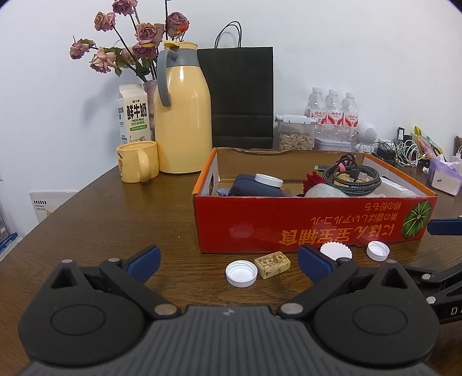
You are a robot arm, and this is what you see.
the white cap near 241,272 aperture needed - 0.030 m
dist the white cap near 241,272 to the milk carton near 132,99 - 0.516 m
